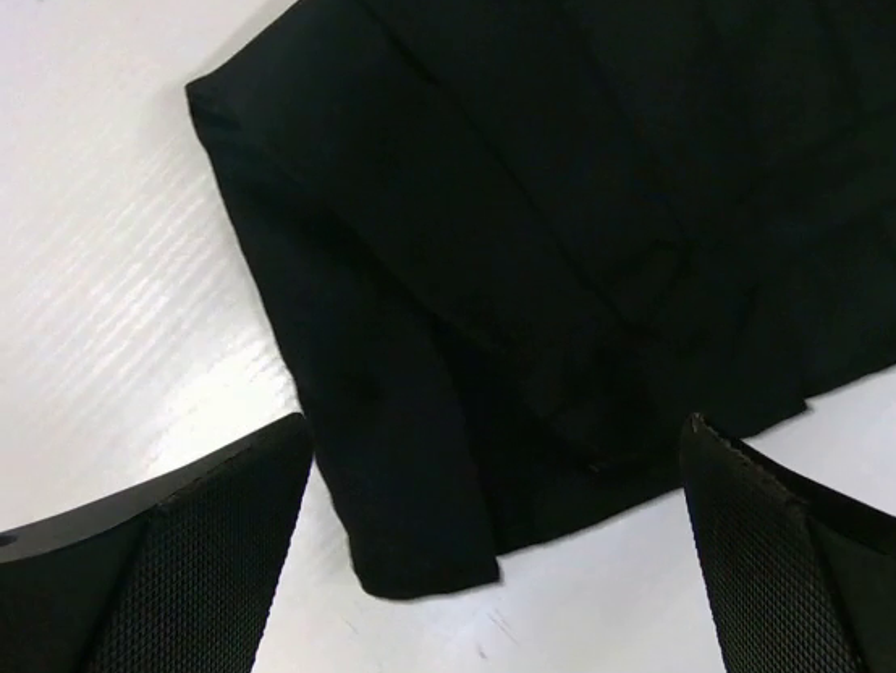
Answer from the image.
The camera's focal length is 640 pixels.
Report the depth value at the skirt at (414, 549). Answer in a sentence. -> In this image, the depth of the skirt at (414, 549) is roughly 22.1 centimeters.
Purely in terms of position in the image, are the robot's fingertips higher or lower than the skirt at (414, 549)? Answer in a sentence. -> The robot's fingertips are higher in the image.
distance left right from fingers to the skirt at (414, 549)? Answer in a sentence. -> Centering the tool tip on the skirt at (414, 549) calls for a sideways translation of 3.0 centimeters to the left.
